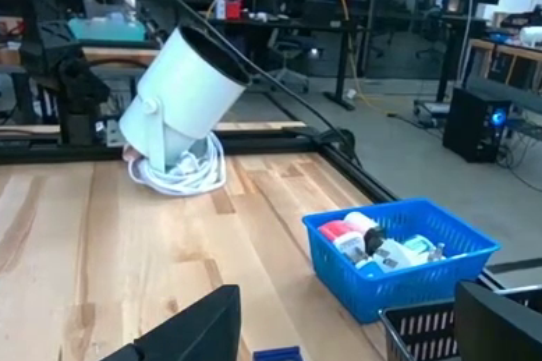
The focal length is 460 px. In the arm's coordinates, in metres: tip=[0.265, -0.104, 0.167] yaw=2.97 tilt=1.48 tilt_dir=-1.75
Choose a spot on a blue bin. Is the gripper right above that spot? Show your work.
Blue bin: at (410, 218)
Where the gripper would land: below the image
Error right in the image ≈ 0.100 m
Error up in the image ≈ 0.355 m
Image right, in the arm's axes = (cos(yaw), sin(yaw)) = (cos(2.97), sin(2.97)) = (-0.985, 0.171)
Image up, in the arm's axes = (-sin(yaw), cos(yaw)) = (-0.171, -0.985)
Move = error right × image right + error up × image up = 0.100 × (-0.985, 0.171) + 0.355 × (-0.171, -0.985) = (-0.159, -0.333) m
Target = tip + move = (0.265, -0.104) + (-0.159, -0.333) = (0.106, -0.437) m
Distance to move = √((-0.159)² + (-0.333)²) = 0.369 m
Lined up (within 0.02 m)? 0.369 ≥ 0.02, so no
